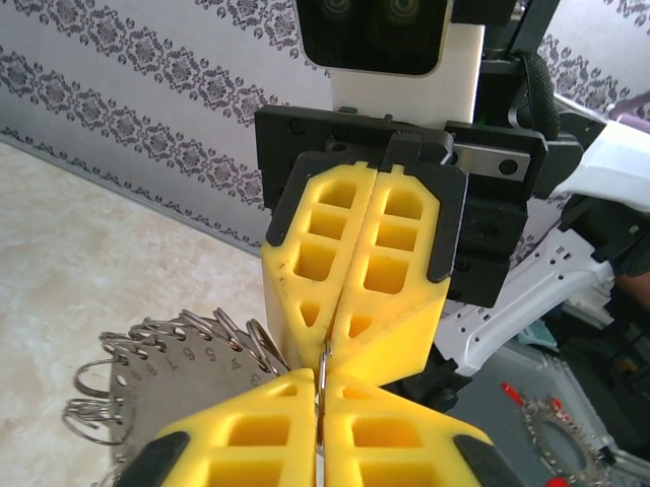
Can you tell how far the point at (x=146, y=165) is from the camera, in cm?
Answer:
71.8 centimetres
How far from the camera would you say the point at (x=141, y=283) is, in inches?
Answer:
21.0 inches
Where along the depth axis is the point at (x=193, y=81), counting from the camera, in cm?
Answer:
64.1 centimetres
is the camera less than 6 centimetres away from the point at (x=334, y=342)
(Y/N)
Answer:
N
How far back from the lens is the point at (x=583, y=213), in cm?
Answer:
40.2 centimetres
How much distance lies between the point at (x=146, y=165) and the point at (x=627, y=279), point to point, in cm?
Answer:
72.7 centimetres
